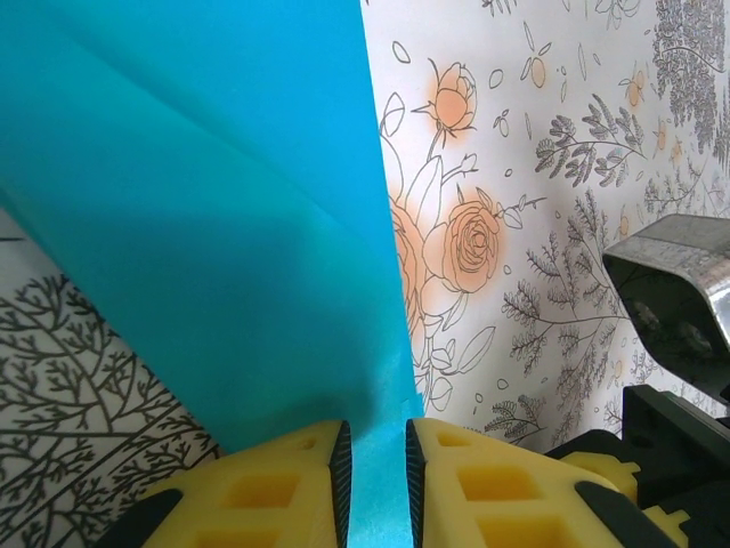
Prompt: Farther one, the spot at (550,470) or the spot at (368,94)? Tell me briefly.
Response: That would be the spot at (368,94).

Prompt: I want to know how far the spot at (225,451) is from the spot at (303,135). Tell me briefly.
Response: I'd say 59 millimeters.

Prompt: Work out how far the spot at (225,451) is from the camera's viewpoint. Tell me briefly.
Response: That's 80 millimeters.

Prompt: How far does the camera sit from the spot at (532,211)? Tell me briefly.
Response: The depth is 147 millimeters.

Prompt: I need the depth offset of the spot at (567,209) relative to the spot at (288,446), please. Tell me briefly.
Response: 89 millimeters farther.

